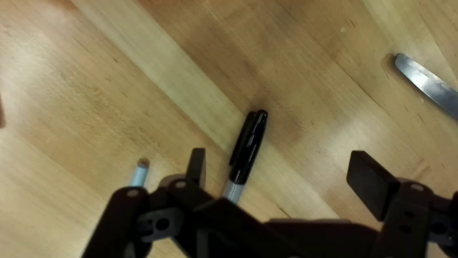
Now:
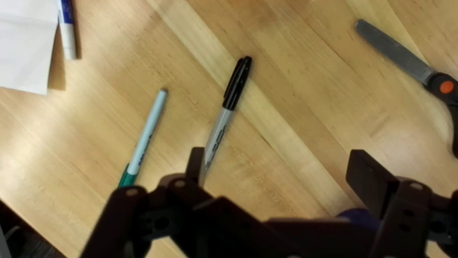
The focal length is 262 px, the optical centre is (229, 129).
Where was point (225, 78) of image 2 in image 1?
[230, 139]
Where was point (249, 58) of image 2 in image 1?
[265, 111]
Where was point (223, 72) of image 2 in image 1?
[227, 130]
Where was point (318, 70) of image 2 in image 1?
[349, 119]
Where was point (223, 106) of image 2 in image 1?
[230, 178]
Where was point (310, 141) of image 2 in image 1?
[340, 205]
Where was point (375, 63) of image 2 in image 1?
[413, 105]
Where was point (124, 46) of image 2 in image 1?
[75, 105]
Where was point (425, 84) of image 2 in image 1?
out of view
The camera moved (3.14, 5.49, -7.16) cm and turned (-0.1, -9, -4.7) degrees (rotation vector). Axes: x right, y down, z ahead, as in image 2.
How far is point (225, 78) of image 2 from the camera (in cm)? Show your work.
In image 1: (230, 139)
Lens distortion: small
Corrected for the turn = (230, 139) rotated by (0.1, 9, 4.7) degrees = (271, 140)
Parallax in y = 140 − 78 = 62 px
Pixels from centre = 140 − 129 = 11 px
Depth = (focal length × move down − pixels from centre × move ahead) / parallax = (262 × 5.49 − 11 × (-7.16)) / 62 = (1438.38 − (-78.76)) / 62 = 1517.14 / 62 = 24.5 cm
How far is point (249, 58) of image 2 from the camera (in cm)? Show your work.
In image 1: (265, 111)
Lens distortion: small
Corrected for the turn = (265, 111) rotated by (0.1, 9, 4.7) degrees = (310, 115)
Parallax in x = 310 − 249 = 61 px
Pixels from centre = 310 − 229 = 81 px
Depth = (focal length × move right − pixels from centre × move ahead) / parallax = (262 × 3.14 − 81 × (-7.16)) / 61 = (822.68 − (-579.96)) / 61 = 1402.64 / 61 = 23.0 cm
